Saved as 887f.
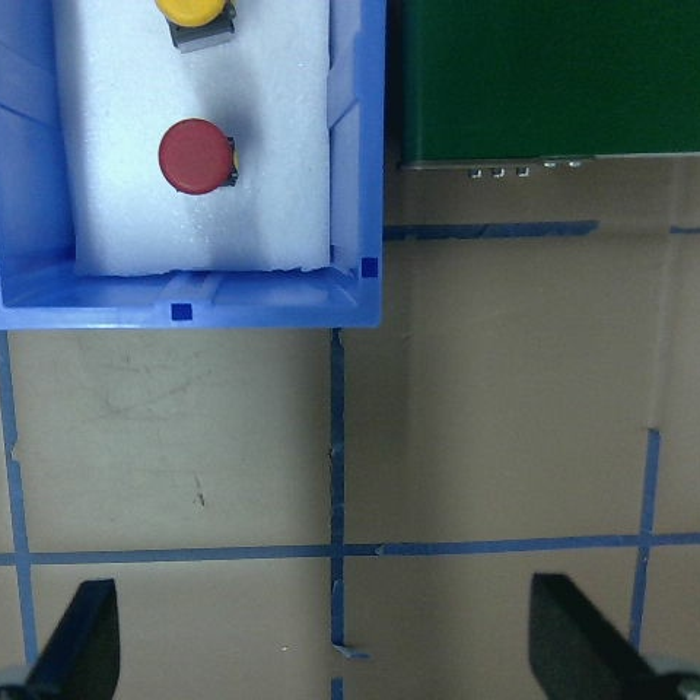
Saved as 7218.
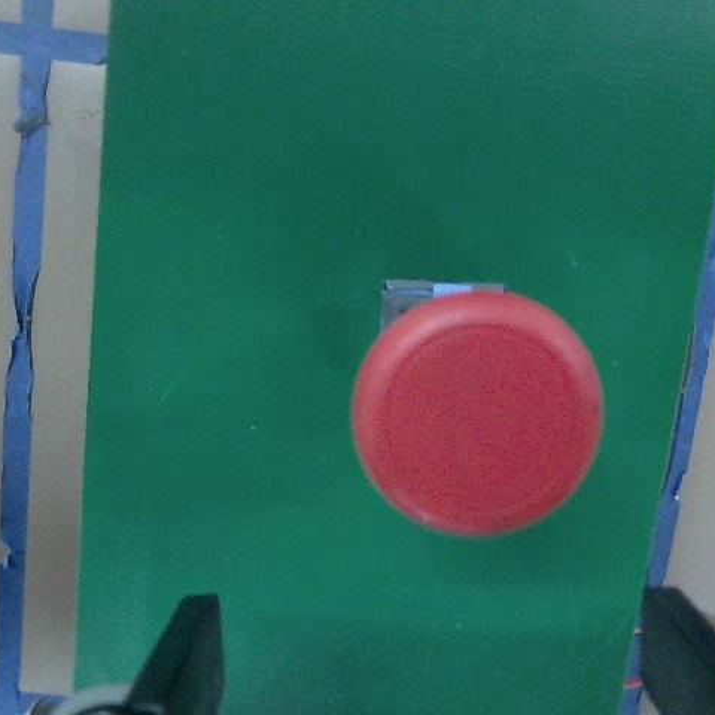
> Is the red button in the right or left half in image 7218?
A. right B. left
A
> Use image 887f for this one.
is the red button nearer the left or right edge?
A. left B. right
A
